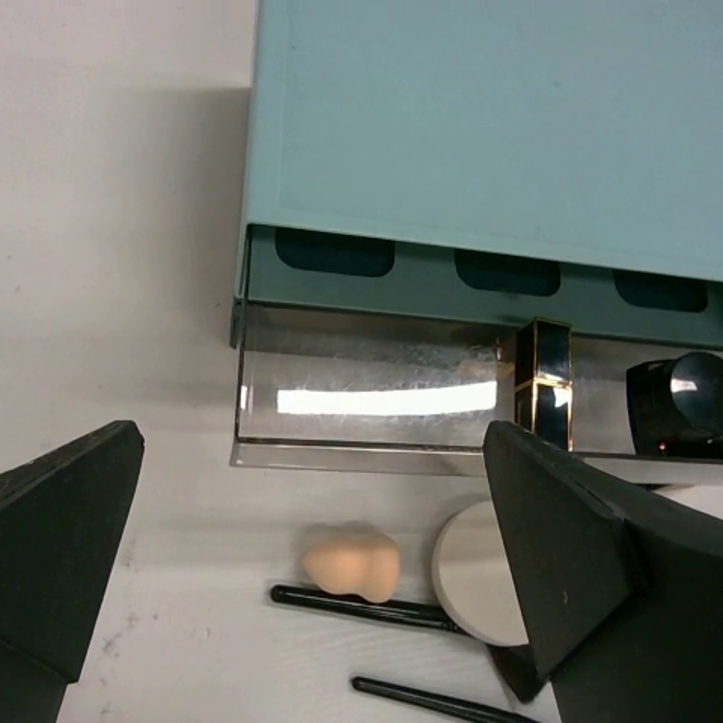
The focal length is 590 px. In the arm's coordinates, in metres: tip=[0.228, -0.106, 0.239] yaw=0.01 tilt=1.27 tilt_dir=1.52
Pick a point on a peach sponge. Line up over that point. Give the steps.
Peach sponge: pixel (351, 562)
Spot straight below the gripper: (257, 531)
Offset right in the picture ≈ 0.054 m
Offset up in the picture ≈ -0.020 m
Picture right, in the arm's axes = (cos(yaw), sin(yaw)) = (cos(0.01), sin(0.01)) = (1.000, 0.010)
Picture up, in the arm's axes = (-sin(yaw), cos(yaw)) = (-0.010, 1.000)
Move = offset right * picture right + offset up * picture up = 0.054 * (1.000, 0.010) + (-0.020) * (-0.010, 1.000) = (0.054, -0.019) m
Goal = tip + move = (0.228, -0.106) + (0.054, -0.019) = (0.282, -0.125) m
Length of the move = sqrt(0.054^2 + (-0.019)^2) = 0.057 m
Already lined up (within 0.02 m)? 0.057 >= 0.02, so no
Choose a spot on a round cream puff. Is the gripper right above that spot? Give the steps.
Round cream puff: pixel (475, 573)
Spot straight below the gripper: (257, 531)
Offset right in the picture ≈ 0.135 m
Offset up in the picture ≈ -0.024 m
Picture right, in the arm's axes = (cos(yaw), sin(yaw)) = (cos(0.01), sin(0.01)) = (1.000, 0.010)
Picture up, in the arm's axes = (-sin(yaw), cos(yaw)) = (-0.010, 1.000)
Move = offset right * picture right + offset up * picture up = 0.135 * (1.000, 0.010) + (-0.024) * (-0.010, 1.000) = (0.135, -0.023) m
Goal = tip + move = (0.228, -0.106) + (0.135, -0.023) = (0.363, -0.129) m
Length of the move = sqrt(0.135^2 + (-0.023)^2) = 0.137 m
Lined up (within 0.02 m)? 0.137 >= 0.02, so no
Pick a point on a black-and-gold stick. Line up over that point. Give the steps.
Black-and-gold stick: pixel (550, 381)
Spot straight below the gripper: (257, 531)
Offset right in the picture ≈ 0.145 m
Offset up in the picture ≈ 0.069 m
Picture right, in the arm's axes = (cos(yaw), sin(yaw)) = (cos(0.01), sin(0.01)) = (1.000, 0.010)
Picture up, in the arm's axes = (-sin(yaw), cos(yaw)) = (-0.010, 1.000)
Move = offset right * picture right + offset up * picture up = 0.145 * (1.000, 0.010) + 0.069 * (-0.010, 1.000) = (0.144, 0.070) m
Goal = tip + move = (0.228, -0.106) + (0.144, 0.070) = (0.372, -0.036) m
Length of the move = sqrt(0.144^2 + 0.070^2) = 0.160 m
Already lined up (within 0.02 m)? 0.160 >= 0.02, so no
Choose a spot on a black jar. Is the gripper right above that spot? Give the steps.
Black jar: pixel (687, 398)
Spot straight below the gripper: (257, 531)
Offset right in the picture ≈ 0.207 m
Offset up in the picture ≈ 0.055 m
Picture right, in the arm's axes = (cos(yaw), sin(yaw)) = (cos(0.01), sin(0.01)) = (1.000, 0.010)
Picture up, in the arm's axes = (-sin(yaw), cos(yaw)) = (-0.010, 1.000)
Move = offset right * picture right + offset up * picture up = 0.207 * (1.000, 0.010) + 0.055 * (-0.010, 1.000) = (0.206, 0.057) m
Goal = tip + move = (0.228, -0.106) + (0.206, 0.057) = (0.434, -0.049) m
Length of the move = sqrt(0.206^2 + 0.057^2) = 0.214 m
Lined up (within 0.02 m)? 0.214 >= 0.02, so no
